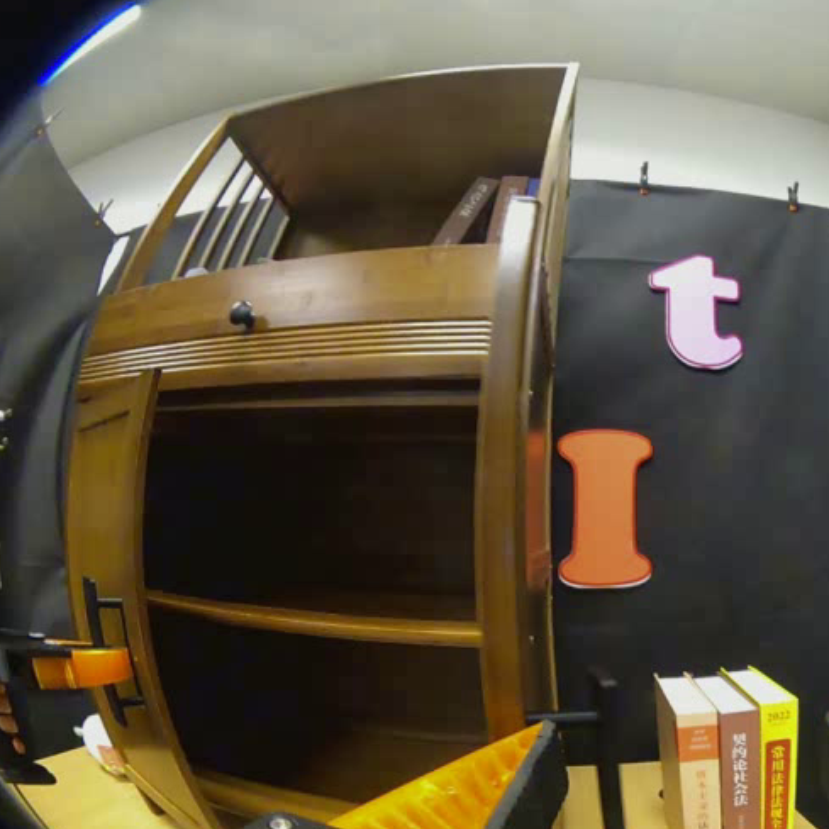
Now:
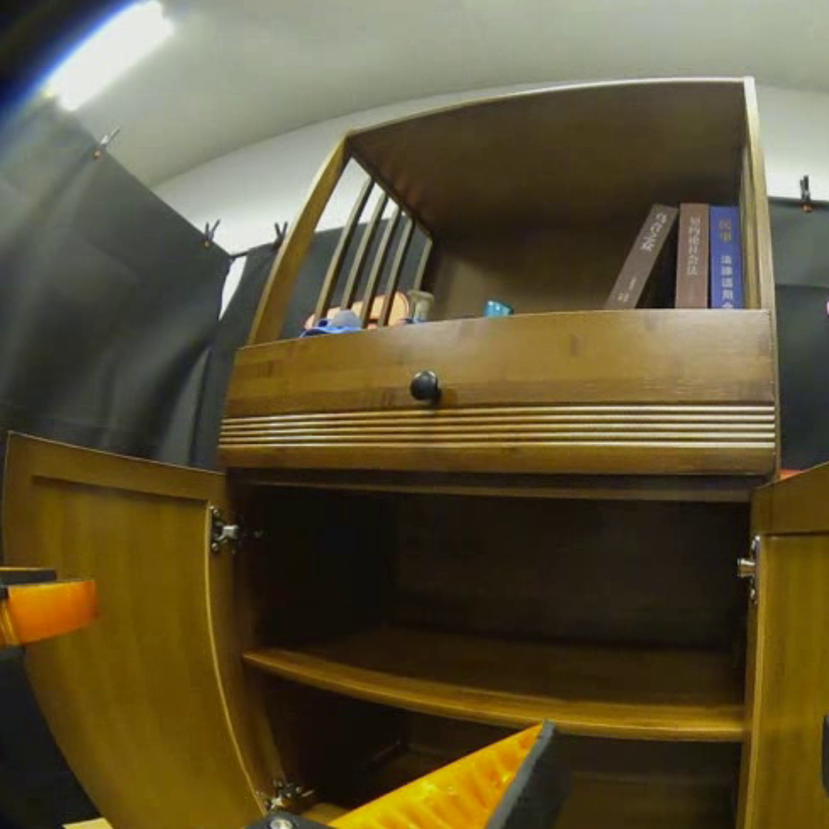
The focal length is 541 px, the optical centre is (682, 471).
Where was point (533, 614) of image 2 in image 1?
[352, 567]
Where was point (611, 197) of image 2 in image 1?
[446, 173]
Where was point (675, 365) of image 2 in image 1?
[443, 289]
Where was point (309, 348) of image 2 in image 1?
[158, 292]
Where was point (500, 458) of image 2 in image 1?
[291, 371]
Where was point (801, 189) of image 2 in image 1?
[640, 174]
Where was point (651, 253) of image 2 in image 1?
[468, 218]
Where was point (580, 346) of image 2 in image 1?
[371, 278]
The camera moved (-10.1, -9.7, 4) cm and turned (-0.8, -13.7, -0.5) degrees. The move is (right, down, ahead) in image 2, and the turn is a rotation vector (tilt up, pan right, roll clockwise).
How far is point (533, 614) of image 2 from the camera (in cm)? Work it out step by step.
Match in image 1: (352, 567)
Lens distortion: too large to triangulate
Estimated depth ≈ 80.0 cm
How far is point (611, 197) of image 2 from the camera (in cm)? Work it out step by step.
Match in image 1: (446, 173)
Lens distortion: too large to triangulate
Estimated depth ≈ 78.7 cm
